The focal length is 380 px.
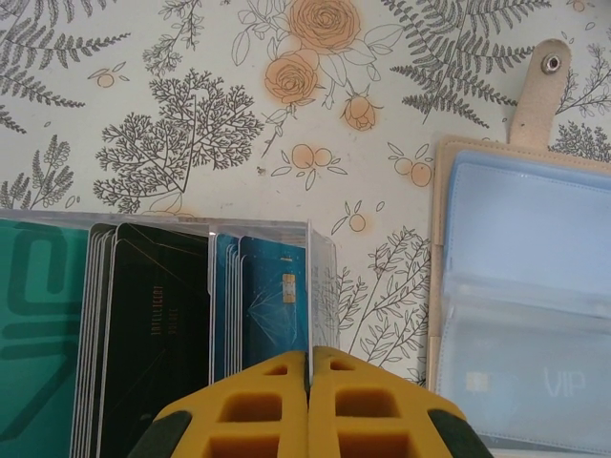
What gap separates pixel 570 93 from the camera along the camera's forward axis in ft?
0.701

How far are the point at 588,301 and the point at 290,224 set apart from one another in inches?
5.97

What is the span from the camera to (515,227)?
7.28 inches

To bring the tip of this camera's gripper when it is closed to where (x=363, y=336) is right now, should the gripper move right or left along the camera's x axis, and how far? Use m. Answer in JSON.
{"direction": "right", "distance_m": 0.026}

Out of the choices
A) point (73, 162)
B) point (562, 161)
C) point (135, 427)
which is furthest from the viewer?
point (562, 161)

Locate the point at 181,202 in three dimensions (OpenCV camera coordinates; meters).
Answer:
(-0.055, -0.012, 0.174)

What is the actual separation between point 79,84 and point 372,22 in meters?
0.155

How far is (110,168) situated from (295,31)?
11.8 cm

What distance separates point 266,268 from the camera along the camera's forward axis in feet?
0.428

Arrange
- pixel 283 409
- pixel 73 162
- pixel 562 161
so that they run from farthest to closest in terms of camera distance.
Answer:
pixel 562 161, pixel 73 162, pixel 283 409

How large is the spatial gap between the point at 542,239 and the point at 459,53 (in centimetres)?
11.1

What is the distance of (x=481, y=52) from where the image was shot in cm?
21.1

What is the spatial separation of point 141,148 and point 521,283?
19.3cm

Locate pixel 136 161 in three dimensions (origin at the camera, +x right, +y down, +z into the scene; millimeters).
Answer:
(-77, -32, 175)

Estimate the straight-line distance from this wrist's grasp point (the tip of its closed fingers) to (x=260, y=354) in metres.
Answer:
0.033

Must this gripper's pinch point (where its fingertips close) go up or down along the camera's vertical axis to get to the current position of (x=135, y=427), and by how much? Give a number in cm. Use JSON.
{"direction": "down", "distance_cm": 2.0}

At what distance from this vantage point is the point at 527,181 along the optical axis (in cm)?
19.0

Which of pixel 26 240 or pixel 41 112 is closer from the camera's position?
pixel 26 240

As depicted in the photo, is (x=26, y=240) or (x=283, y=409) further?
(x=26, y=240)

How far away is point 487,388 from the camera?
0.171 m

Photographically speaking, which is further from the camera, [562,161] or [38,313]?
[562,161]

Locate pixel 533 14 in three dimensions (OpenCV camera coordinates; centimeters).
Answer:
(13.8, -12.8, 22.1)

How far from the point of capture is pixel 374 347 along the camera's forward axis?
0.172m

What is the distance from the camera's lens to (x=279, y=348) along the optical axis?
0.128 m

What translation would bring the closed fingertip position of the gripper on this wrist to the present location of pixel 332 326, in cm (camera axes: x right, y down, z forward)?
(1.2, 0.9, 7.6)

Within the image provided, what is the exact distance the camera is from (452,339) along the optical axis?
0.174 metres

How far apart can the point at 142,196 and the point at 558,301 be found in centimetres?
20.5
